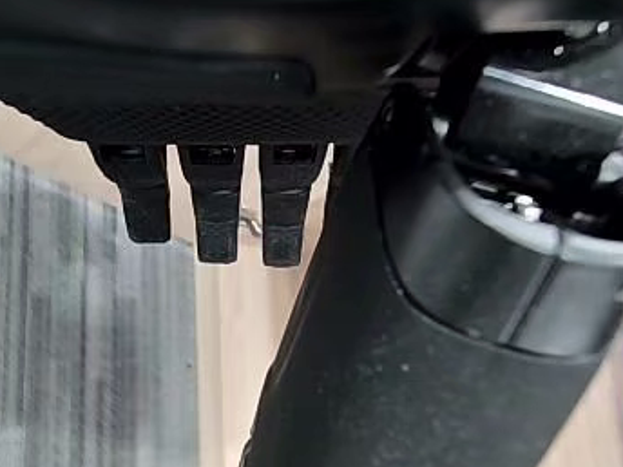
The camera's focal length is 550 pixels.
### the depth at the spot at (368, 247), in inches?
About 2.5 inches.

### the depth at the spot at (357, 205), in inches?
About 2.6 inches.

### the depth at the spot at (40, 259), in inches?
About 24.9 inches.

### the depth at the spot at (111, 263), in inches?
About 26.9 inches.

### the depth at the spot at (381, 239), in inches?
About 2.4 inches.

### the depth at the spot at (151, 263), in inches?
About 28.1 inches.

